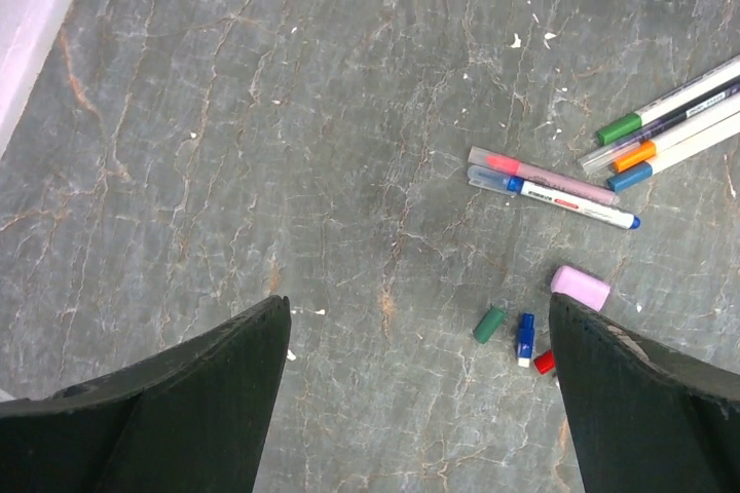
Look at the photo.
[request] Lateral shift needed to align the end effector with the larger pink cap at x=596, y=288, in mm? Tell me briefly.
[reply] Estimate: 132 millimetres to the right.
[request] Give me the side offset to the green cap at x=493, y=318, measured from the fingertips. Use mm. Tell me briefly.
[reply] Close to 59 millimetres to the right.
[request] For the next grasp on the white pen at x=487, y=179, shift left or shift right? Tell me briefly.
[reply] That's right.
